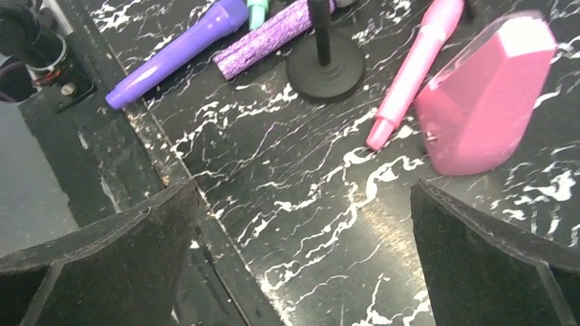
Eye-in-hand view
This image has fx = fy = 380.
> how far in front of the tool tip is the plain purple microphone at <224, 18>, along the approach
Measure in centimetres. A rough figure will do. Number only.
38
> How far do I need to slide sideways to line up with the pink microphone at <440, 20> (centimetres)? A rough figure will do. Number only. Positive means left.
-17
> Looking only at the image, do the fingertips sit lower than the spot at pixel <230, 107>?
yes
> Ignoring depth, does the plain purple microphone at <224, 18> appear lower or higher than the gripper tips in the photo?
higher
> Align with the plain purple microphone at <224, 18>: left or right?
left
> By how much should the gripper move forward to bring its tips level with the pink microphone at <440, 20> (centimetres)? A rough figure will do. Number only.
35
